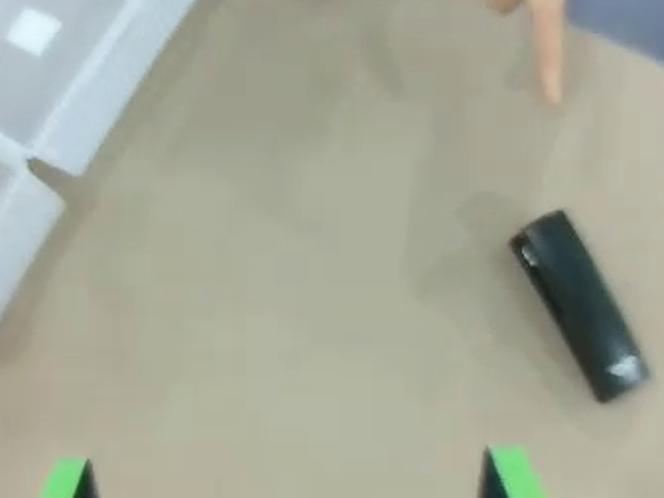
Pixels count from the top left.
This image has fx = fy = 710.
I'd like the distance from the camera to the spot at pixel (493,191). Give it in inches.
~18.2 inches.

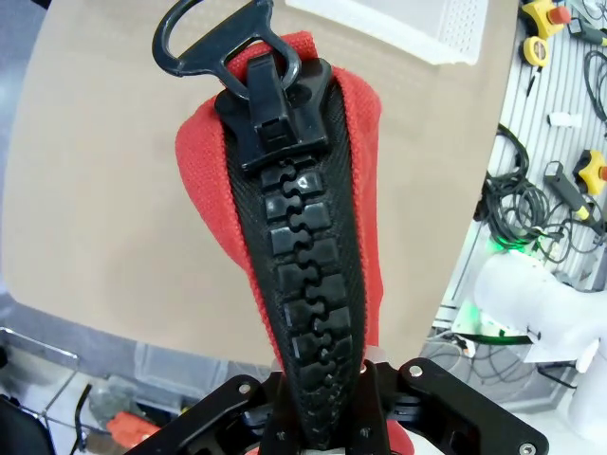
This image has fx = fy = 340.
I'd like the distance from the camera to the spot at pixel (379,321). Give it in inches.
~17.4 inches.

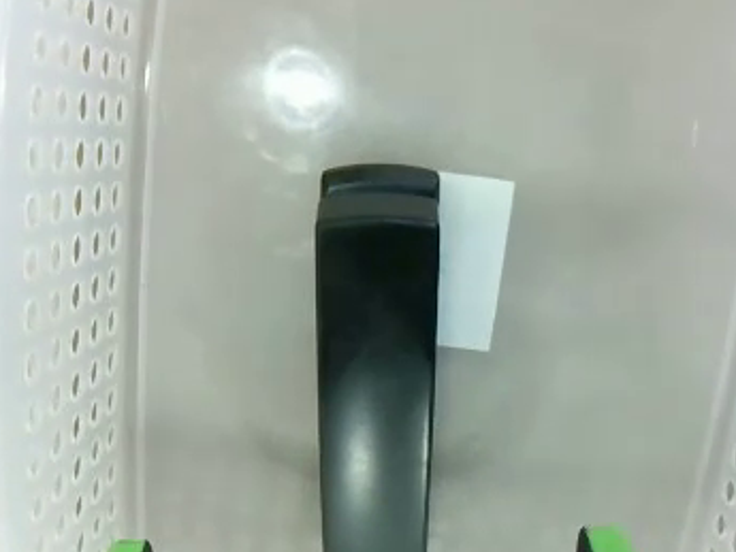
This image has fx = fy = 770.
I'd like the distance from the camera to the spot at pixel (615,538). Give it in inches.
~5.3 inches.

